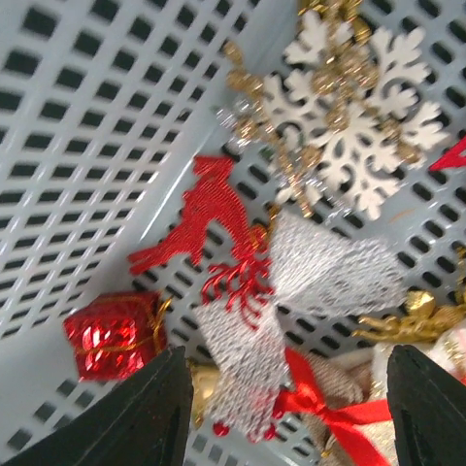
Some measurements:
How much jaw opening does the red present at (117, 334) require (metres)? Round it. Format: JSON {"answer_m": 0.04}
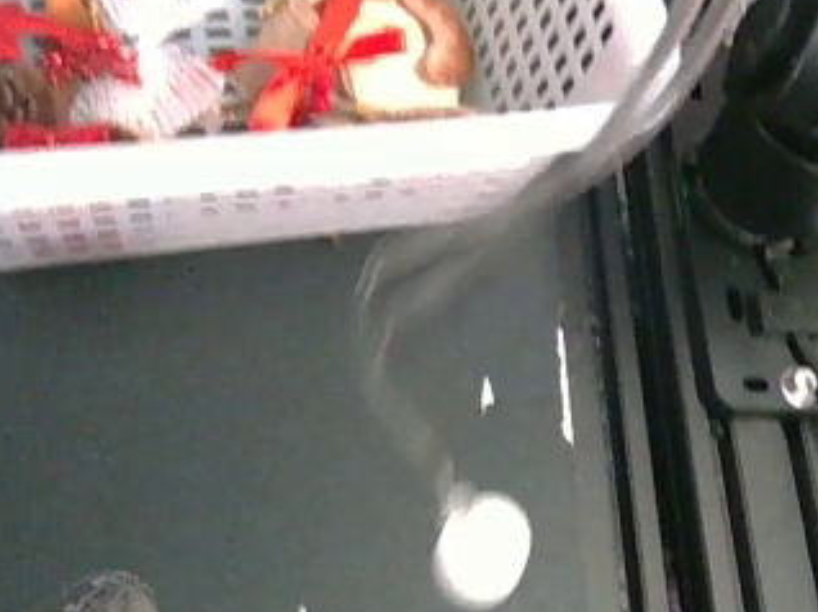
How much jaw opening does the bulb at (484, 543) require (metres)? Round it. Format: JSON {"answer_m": 0.03}
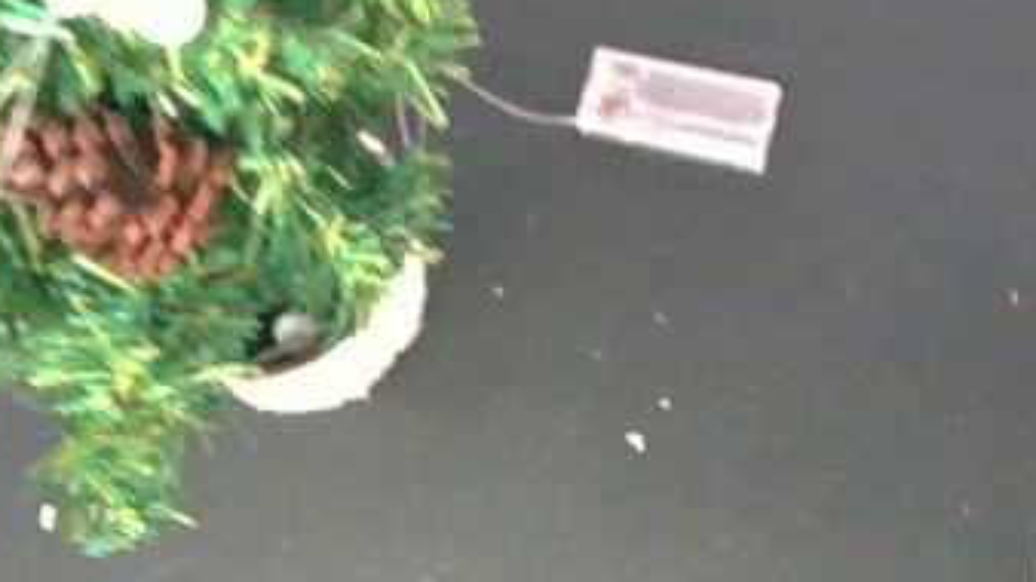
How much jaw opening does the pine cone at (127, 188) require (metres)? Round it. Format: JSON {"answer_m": 0.04}
